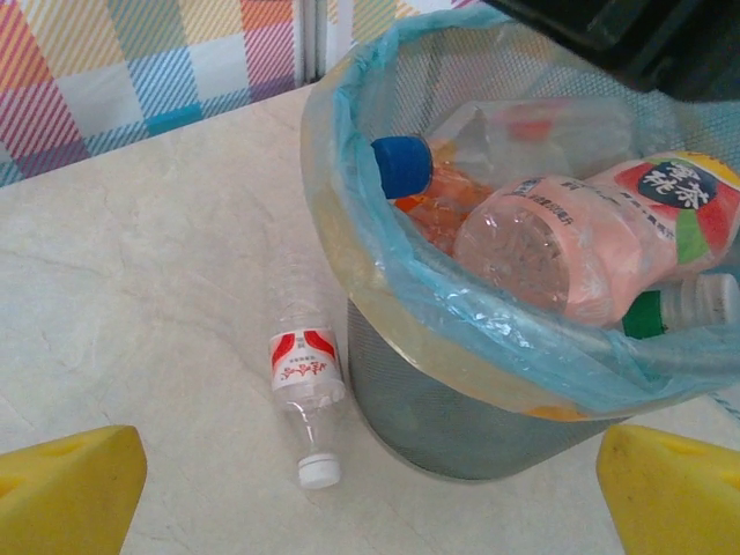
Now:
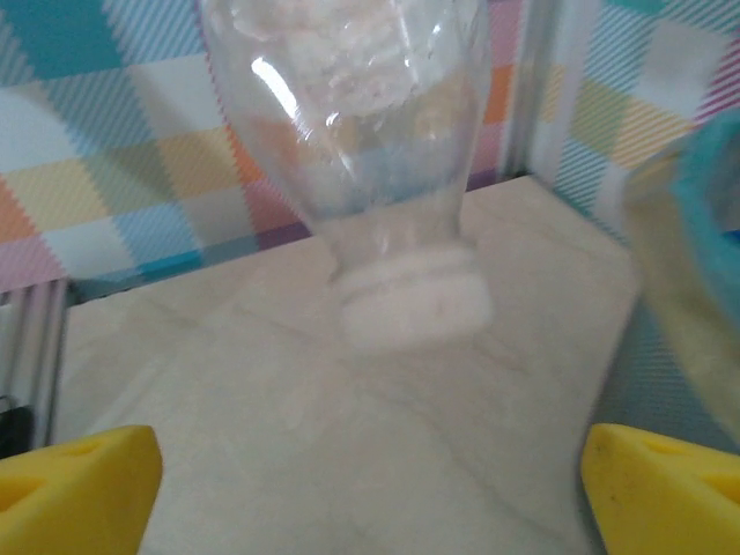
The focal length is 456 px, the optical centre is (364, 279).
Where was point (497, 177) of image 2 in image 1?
[294, 83]
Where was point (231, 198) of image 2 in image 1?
out of view
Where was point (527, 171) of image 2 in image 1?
[322, 76]
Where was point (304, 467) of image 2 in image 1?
[91, 401]
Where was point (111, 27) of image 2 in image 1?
out of view
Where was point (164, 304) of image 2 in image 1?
out of view
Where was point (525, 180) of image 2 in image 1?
[319, 86]
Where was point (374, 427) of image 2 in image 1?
[164, 349]
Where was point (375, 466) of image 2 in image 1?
[166, 385]
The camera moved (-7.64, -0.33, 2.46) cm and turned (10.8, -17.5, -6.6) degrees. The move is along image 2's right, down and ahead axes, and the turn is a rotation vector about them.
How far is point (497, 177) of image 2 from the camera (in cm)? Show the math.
Same point in image 1: (294, 83)
Lens distortion: small
Corrected for the turn = (294, 83) rotated by (-10.8, 17.5, 6.6) degrees = (452, 179)
Shift in x = 452 - 497 = -45 px
Pixels from centre = 452 - 364 = 88 px
Depth = (focal length · move right - pixels from centre · move ahead) / shift = (456 · (-7.64) - 88 · 2.46) / (-45) = (-3483.84 - 216.48) / (-45) = -3700.32 / (-45) = 82.2 cm
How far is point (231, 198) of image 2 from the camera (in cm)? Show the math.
Same point in image 1: out of view, so can't triangulate
Depth by eye ≈ 64.3 cm
